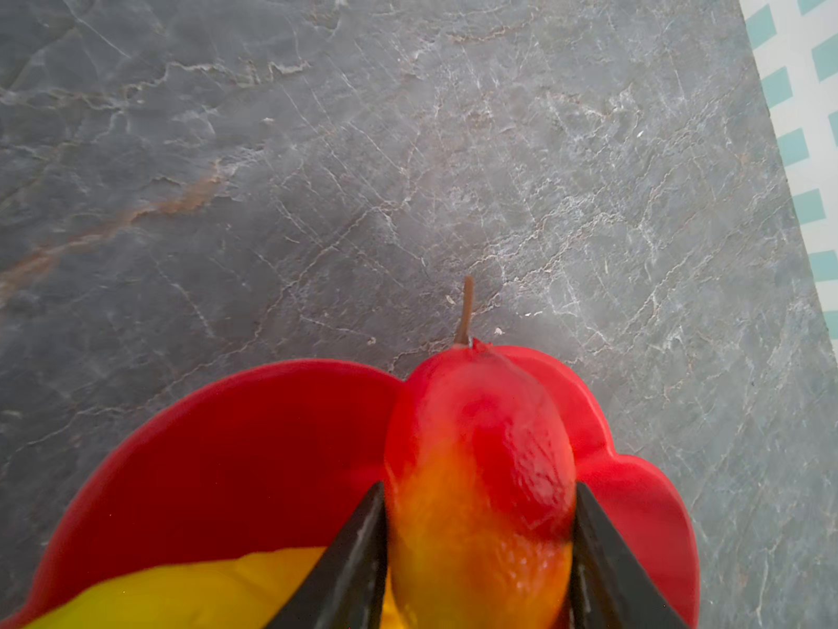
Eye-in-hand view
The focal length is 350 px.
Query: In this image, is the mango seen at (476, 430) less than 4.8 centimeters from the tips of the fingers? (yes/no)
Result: yes
